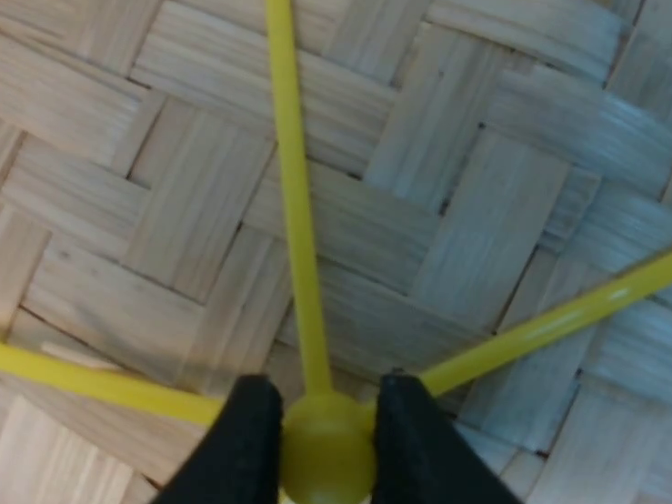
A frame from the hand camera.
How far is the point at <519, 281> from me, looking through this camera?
Approximately 12.1 cm

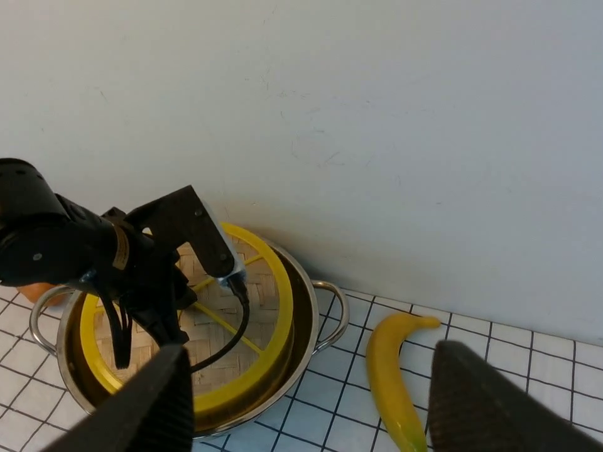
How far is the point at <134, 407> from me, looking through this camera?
Approximately 8.8 cm

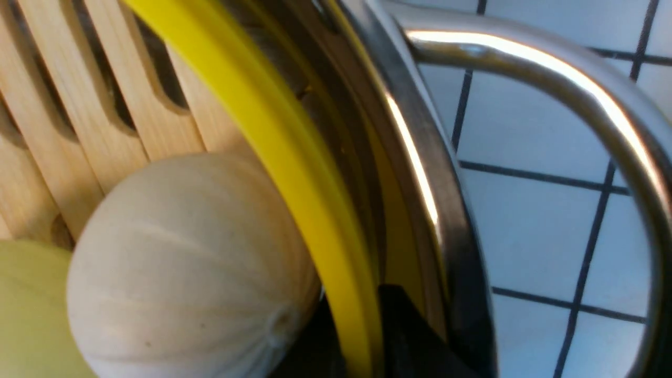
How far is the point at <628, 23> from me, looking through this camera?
Approximately 13.2 cm

